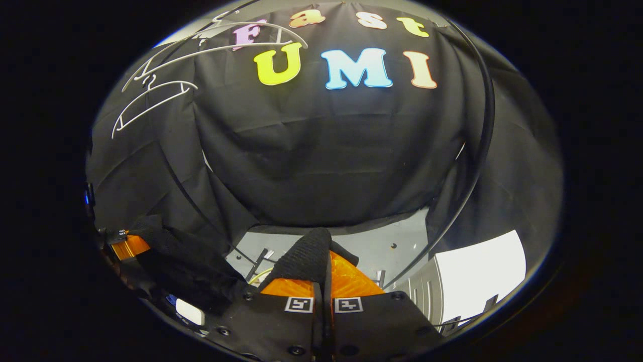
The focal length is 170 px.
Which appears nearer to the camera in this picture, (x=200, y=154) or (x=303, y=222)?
(x=200, y=154)

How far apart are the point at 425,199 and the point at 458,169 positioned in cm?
43.6

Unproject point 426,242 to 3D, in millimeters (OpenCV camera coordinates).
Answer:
(856, 542, 1056)

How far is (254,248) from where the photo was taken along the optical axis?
47.09 inches

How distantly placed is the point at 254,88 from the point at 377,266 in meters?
1.530

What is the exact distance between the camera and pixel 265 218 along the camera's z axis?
1208mm

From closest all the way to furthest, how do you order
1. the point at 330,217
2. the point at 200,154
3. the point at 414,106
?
the point at 414,106 < the point at 200,154 < the point at 330,217

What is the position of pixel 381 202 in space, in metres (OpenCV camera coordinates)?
(0.424, 0.150, 1.114)

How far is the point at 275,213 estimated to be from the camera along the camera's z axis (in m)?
1.159

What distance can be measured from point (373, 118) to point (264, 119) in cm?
56.6

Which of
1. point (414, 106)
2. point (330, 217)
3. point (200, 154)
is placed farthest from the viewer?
point (330, 217)

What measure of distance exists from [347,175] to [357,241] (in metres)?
0.652

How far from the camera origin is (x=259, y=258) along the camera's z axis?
109.7 centimetres

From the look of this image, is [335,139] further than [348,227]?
No

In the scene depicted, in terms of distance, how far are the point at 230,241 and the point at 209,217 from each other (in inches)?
15.41

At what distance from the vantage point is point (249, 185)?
3.227 feet

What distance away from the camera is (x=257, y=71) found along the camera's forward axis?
0.607 metres

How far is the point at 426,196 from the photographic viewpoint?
108.6 cm

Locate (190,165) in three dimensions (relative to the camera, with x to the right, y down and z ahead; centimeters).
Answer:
(-83.7, -13.6, 73.6)

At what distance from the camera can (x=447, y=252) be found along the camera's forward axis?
0.365 metres

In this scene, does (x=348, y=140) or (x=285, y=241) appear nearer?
(x=348, y=140)

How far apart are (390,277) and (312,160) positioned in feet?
3.474

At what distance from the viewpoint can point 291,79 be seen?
25.04 inches
